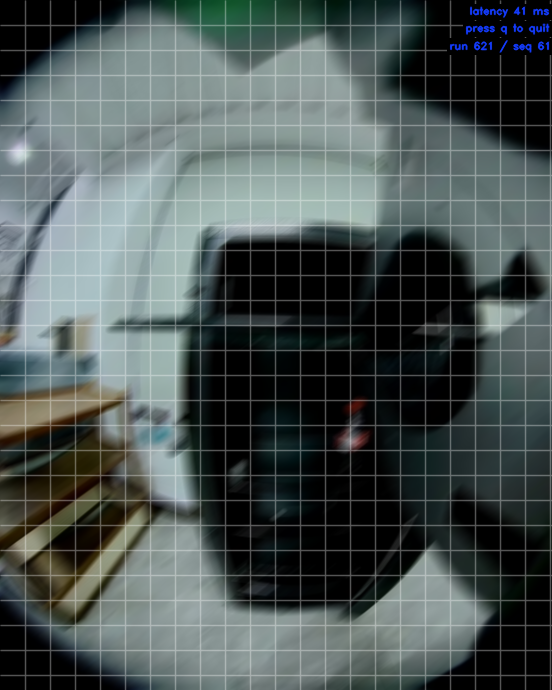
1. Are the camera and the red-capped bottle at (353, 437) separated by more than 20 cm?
Yes
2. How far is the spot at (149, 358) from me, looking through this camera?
78.7 cm
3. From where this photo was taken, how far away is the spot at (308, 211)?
82.7 cm
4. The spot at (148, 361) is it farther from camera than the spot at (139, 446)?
Yes
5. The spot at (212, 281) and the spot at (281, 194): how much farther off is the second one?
63.9 cm
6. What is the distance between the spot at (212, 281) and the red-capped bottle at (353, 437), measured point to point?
37.1 cm
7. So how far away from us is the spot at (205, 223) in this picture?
84.4 cm
